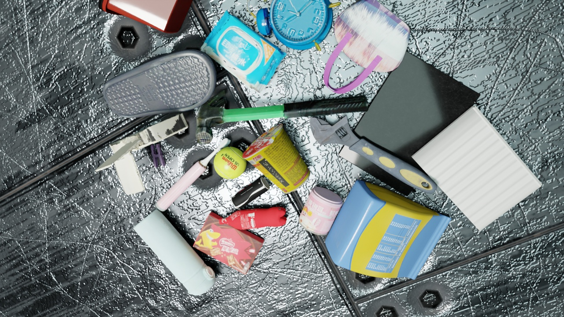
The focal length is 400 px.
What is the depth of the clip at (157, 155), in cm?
86.0
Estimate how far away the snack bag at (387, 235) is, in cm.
79.4
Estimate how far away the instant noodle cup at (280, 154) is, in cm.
79.0
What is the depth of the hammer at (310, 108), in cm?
76.1
